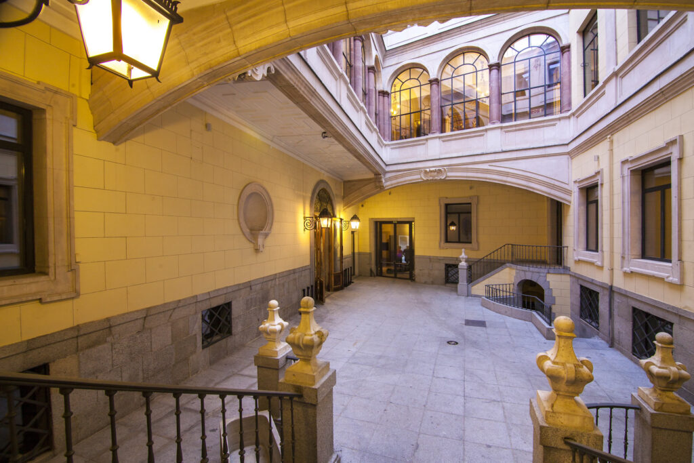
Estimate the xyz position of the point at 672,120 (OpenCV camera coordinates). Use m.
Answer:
(5.04, -1.72, 4.69)

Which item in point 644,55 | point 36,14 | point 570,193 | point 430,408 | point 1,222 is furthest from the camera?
point 570,193

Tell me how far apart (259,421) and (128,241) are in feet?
8.94

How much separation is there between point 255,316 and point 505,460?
4925mm

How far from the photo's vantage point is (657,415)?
230 cm

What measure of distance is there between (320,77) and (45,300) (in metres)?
4.66

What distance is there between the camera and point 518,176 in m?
9.59

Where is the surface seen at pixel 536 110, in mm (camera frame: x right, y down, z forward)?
(6424, -4114, 10281)

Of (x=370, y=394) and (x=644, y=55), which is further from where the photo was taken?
(x=644, y=55)

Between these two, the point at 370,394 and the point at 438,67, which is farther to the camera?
the point at 438,67

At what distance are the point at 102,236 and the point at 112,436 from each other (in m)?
2.83

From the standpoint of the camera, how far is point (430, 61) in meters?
11.0

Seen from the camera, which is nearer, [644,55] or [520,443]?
[520,443]

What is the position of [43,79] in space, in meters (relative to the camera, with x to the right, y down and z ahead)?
(-3.02, -1.51, 3.02)

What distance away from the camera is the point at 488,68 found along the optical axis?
10305 mm

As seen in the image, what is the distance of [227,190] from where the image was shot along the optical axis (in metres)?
5.69

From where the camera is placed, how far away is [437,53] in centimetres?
1091

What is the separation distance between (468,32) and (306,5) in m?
10.2

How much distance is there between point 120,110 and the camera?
3.24m

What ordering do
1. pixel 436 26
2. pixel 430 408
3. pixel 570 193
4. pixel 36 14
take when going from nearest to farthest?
pixel 36 14 < pixel 430 408 < pixel 570 193 < pixel 436 26

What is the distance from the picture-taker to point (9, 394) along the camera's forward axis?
1.37m

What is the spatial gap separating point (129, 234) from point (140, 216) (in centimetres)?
28

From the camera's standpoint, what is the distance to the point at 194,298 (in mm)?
4891
